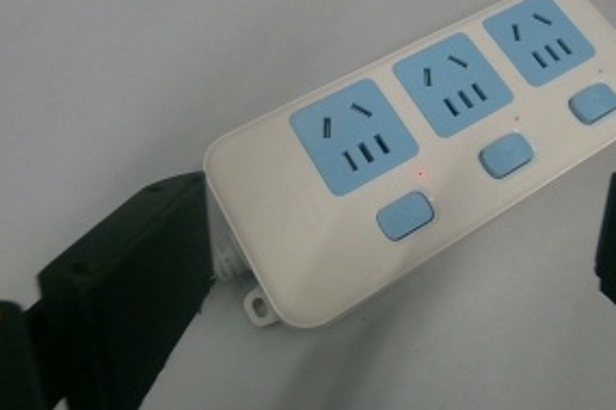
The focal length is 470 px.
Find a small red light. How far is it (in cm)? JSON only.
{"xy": [420, 173], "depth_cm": 15.9}
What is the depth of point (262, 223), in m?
0.151
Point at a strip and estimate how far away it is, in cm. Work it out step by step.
Location: (435, 141)
Endpoints: (370, 65), (474, 229)
Span in the image = √((474 − 370)² + (229 − 65)²) = 194 px
Actual span ≈ 7.0 cm
Distance = focal length × actual span / span in the image = 470 × 7.0 / 194 = 17.0 cm
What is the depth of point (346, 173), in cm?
15.7
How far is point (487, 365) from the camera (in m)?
0.166
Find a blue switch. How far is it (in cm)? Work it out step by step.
Location: (403, 216)
Endpoints: (381, 230), (429, 201)
Span in the image = √((429 − 381)² + (230 − 201)²) = 56 px
Actual span ≈ 1.9 cm
Distance = focal length × actual span / span in the image = 470 × 1.9 / 56 = 15.9 cm
